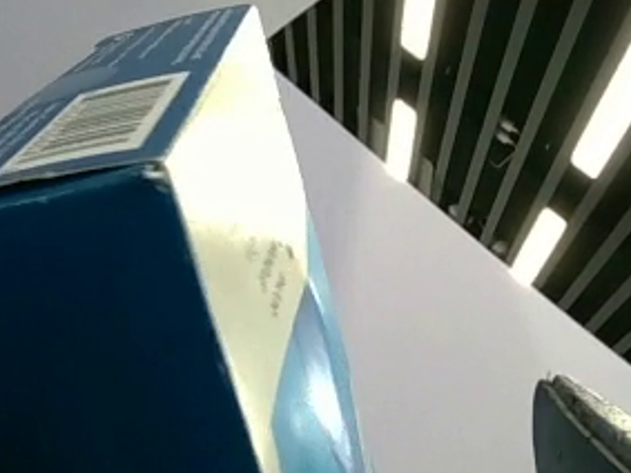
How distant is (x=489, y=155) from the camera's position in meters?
3.43

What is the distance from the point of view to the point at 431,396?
1.00 metres

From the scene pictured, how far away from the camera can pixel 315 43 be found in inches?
149.82

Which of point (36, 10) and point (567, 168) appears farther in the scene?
point (567, 168)

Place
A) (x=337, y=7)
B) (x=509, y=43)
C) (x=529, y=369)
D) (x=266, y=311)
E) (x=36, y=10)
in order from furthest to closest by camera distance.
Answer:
(x=337, y=7) > (x=509, y=43) > (x=529, y=369) > (x=36, y=10) > (x=266, y=311)

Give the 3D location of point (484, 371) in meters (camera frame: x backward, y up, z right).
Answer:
(-1.009, -0.157, 0.197)

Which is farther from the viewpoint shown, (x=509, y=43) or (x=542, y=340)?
(x=509, y=43)

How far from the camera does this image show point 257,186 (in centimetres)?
12.7

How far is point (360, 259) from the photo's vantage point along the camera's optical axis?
1.07m

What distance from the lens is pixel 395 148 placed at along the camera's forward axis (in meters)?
3.94

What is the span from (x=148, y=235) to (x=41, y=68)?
2.800 ft

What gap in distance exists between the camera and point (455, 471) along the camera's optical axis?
0.96 meters

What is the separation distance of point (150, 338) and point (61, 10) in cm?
82.5

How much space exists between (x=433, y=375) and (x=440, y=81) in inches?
98.59

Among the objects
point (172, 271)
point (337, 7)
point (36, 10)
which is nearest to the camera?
point (172, 271)

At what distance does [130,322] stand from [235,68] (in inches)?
2.16

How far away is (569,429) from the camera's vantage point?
0.404ft

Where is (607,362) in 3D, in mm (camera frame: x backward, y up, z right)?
(-1007, -147, 341)

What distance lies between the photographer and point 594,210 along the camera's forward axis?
10.375 ft

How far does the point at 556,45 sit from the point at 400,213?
6.041 feet

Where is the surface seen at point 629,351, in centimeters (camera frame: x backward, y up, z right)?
(-372.1, -49.5, 135.5)

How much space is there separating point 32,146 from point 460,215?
3.90m

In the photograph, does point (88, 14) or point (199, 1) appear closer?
point (88, 14)
